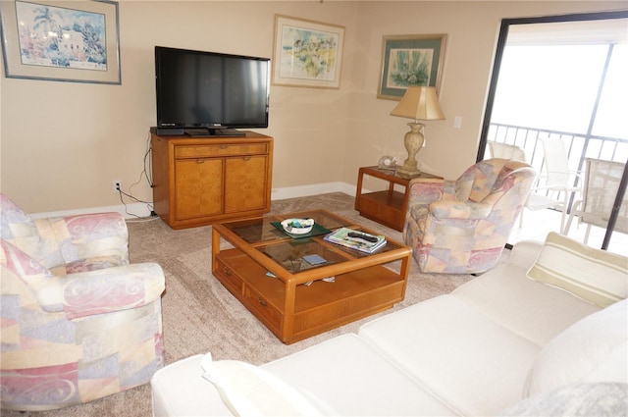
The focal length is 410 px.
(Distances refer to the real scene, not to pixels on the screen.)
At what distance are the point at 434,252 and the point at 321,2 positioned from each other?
3.26 meters

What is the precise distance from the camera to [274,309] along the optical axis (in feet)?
7.46

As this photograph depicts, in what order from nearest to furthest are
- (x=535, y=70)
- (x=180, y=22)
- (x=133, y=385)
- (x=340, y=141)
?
(x=133, y=385) → (x=180, y=22) → (x=535, y=70) → (x=340, y=141)

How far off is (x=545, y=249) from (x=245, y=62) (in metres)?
3.03

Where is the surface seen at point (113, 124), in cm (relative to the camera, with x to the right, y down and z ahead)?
(-185, -78, 376)

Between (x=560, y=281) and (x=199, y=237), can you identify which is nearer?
(x=560, y=281)

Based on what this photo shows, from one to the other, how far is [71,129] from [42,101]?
0.29 m

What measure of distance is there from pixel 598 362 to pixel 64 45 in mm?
4026

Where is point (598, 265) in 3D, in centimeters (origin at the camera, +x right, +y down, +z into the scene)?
(135, 27, 194)

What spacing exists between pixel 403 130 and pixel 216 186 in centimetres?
228

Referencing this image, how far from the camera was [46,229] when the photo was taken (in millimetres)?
2068

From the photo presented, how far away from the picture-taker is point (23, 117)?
3.35 m

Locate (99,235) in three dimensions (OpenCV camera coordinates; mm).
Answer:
(-1142, 146, 2172)

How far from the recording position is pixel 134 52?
3.69 metres

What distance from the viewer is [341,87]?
527 cm

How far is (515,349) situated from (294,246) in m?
1.35

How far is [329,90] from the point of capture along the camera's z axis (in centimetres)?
515

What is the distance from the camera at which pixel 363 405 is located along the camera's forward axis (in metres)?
1.27

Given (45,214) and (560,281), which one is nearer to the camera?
(560,281)

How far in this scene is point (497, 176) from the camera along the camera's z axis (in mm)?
3410

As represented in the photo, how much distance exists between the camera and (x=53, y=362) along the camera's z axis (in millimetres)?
1594

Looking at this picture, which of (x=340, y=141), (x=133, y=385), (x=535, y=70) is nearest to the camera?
(x=133, y=385)

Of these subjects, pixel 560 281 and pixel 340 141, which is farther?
pixel 340 141
